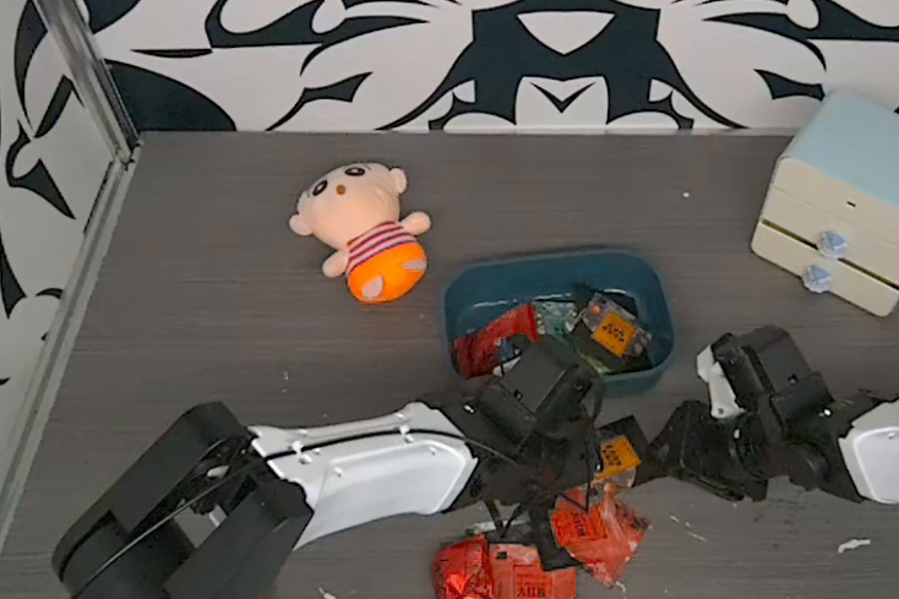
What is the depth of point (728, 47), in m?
1.159
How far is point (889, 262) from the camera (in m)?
0.986
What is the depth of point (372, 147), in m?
1.253
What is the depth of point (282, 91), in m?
1.208
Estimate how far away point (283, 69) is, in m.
1.179
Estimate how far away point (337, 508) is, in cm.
52.2
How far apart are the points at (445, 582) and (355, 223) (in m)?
0.407
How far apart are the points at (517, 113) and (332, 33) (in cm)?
26.4
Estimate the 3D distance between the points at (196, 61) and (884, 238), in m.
0.849
